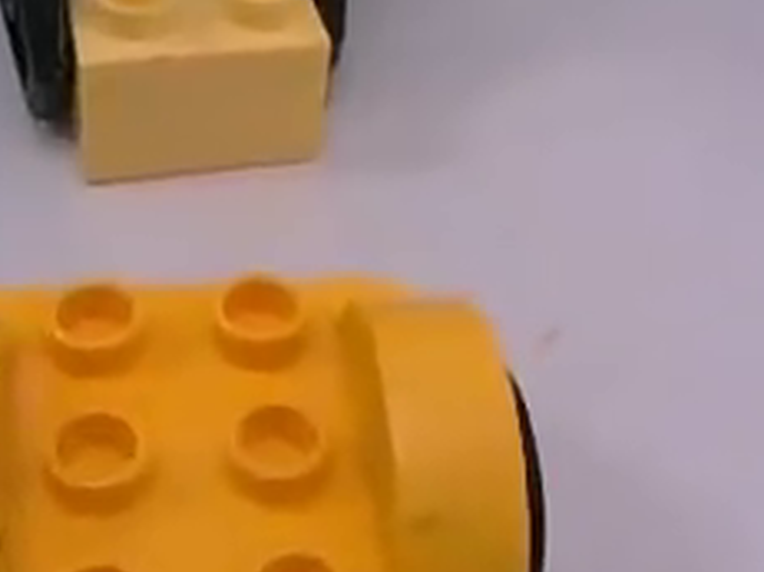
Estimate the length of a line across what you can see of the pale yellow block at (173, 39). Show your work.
Physical span ≈ 3.1 cm
Opposite edges: (76, 47), (320, 28)
Apparent span = √((320 - 76)² + (47 - 28)²) = 245 px
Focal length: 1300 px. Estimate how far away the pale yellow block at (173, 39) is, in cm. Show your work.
Distance = focal length × physical span / apparent span = 1300 × 3.1 / 245 = 16.4 cm
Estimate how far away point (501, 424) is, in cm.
10.9
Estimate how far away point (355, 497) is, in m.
0.114
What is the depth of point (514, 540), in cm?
10.7
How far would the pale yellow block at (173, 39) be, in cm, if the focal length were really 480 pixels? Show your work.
Distance = focal length × physical span / apparent span = 480 × 3.1 / 245 = 6.1 cm
